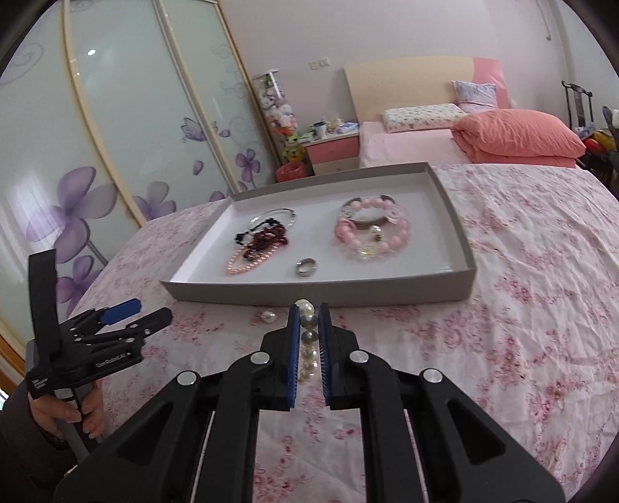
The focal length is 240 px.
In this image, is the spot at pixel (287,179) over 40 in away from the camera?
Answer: yep
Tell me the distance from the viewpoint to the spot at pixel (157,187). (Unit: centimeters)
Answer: 104.3
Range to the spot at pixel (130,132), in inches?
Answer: 33.0
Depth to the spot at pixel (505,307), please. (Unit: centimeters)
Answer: 13.5
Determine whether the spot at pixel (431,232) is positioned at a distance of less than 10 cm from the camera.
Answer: nope
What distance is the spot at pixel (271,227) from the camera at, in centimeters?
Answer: 32.7
